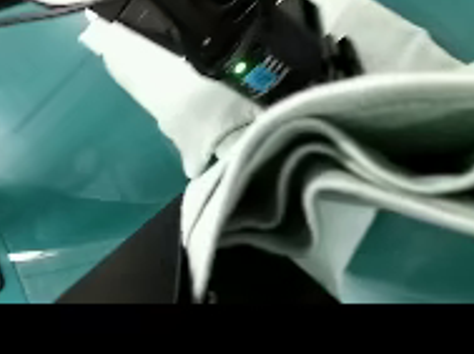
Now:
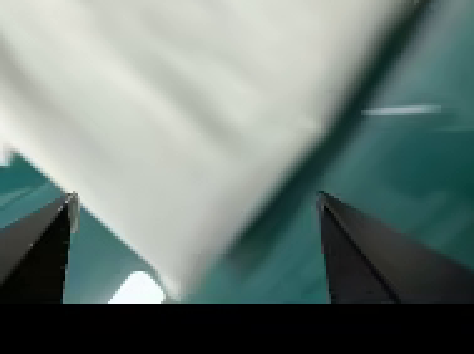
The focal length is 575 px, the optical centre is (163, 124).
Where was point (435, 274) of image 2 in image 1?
on the gripper
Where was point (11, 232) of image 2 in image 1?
on the gripper
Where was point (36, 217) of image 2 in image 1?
on the gripper
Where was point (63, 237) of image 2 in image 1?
on the gripper
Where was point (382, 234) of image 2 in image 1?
on the gripper
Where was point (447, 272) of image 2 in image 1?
on the gripper
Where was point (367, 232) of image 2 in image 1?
on the gripper
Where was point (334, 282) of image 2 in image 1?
on the gripper
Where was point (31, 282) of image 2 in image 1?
on the gripper
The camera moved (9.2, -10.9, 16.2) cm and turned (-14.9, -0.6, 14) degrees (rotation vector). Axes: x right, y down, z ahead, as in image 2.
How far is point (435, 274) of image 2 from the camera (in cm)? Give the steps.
Same point in image 1: it moves with the camera, so can't triangulate
Depth: about 11.2 cm
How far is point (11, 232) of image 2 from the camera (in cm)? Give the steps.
Same point in image 1: it moves with the camera, so can't triangulate
Depth: about 13.7 cm
